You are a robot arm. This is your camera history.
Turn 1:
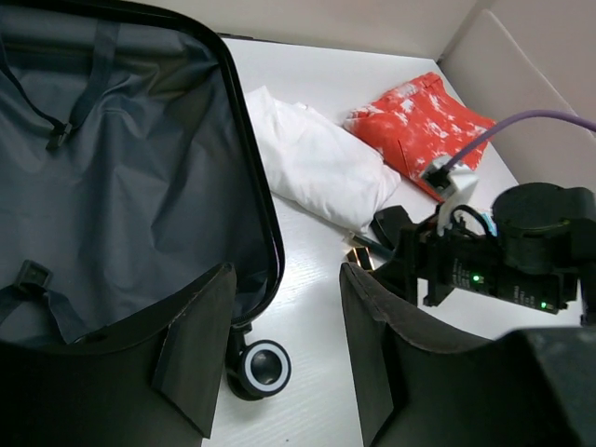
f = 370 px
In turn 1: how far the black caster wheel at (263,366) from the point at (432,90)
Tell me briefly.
Looks like 645 millimetres.
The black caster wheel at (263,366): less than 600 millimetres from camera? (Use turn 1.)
yes
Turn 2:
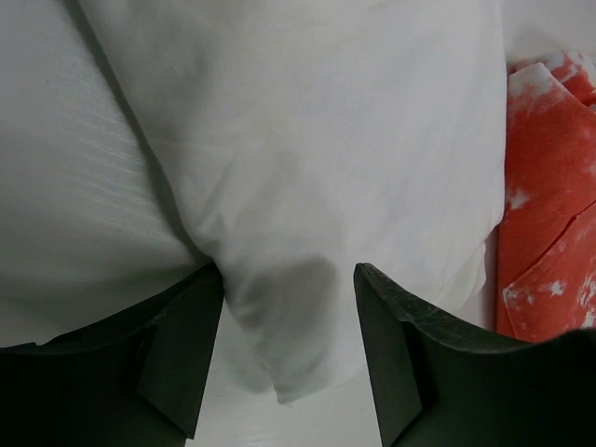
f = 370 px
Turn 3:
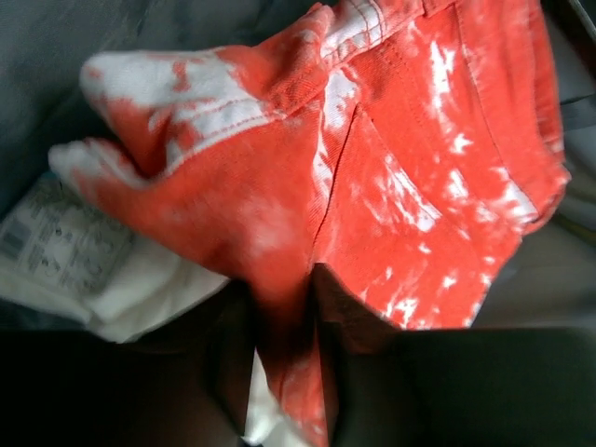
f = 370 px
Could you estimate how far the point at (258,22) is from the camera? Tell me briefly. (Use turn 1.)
Close to 677 millimetres.
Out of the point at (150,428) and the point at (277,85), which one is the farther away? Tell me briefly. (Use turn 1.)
The farther one is the point at (277,85).
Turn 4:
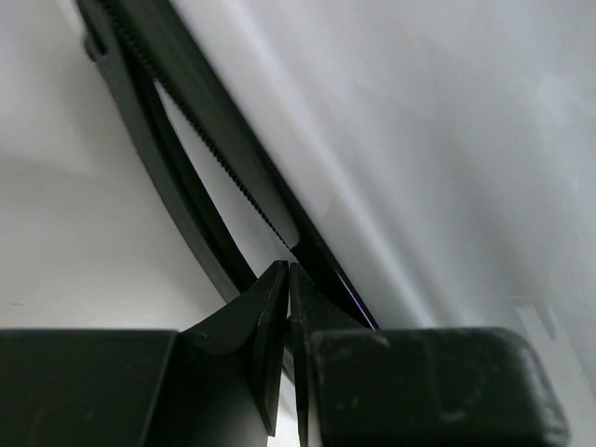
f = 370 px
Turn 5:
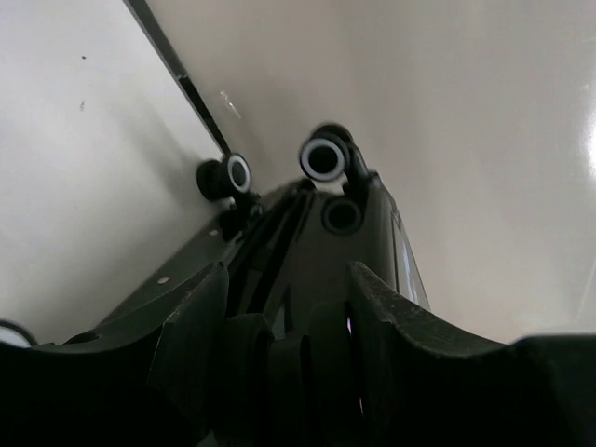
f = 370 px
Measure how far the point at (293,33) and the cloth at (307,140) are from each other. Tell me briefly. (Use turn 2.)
Looks like 36 millimetres.
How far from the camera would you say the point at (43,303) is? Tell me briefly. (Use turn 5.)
The point at (43,303) sits about 260 millimetres away.
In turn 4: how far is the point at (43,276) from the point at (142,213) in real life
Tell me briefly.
I get 51 millimetres.
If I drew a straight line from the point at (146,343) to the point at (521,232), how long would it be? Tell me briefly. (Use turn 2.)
It's about 239 millimetres.
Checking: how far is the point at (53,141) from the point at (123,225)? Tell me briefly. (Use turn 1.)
They're about 141 millimetres apart.
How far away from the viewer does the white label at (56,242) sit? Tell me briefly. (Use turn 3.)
Maybe 130 millimetres.
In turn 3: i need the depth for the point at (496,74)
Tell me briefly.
The depth is 179 millimetres.
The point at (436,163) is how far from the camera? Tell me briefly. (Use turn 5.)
526 millimetres or so.
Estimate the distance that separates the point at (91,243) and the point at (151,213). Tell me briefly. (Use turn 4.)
About 32 millimetres.
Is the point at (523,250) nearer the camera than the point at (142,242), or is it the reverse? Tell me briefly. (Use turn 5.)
The point at (142,242) is nearer the lens.
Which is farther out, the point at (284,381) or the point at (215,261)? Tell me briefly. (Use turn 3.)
The point at (284,381).
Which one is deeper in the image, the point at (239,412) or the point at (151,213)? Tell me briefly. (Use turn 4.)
The point at (151,213), I'd say.
